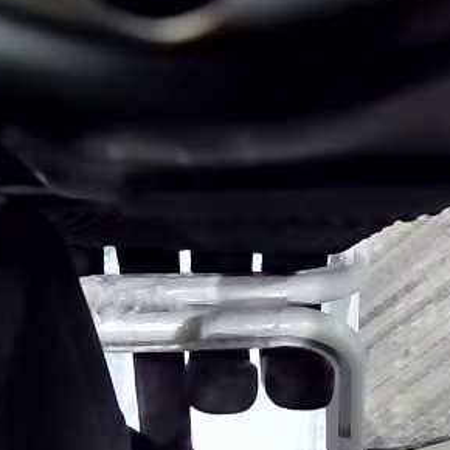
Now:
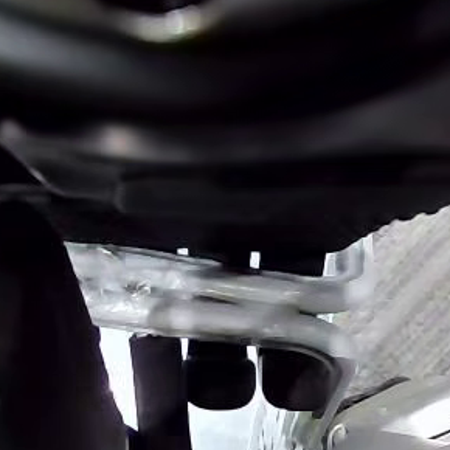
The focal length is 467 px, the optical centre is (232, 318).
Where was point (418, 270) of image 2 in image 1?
out of view
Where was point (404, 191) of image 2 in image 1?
on the gripper
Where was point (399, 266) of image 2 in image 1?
out of view
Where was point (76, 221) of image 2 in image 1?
on the gripper
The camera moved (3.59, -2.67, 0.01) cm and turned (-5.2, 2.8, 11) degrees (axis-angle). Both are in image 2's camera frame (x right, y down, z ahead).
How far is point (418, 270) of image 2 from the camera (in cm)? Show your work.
Same point in image 1: out of view, so can't triangulate
Estimated depth ≈ 62.6 cm
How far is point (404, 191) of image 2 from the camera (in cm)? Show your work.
Same point in image 1: it moves with the camera, so can't triangulate
Estimated depth ≈ 6.2 cm
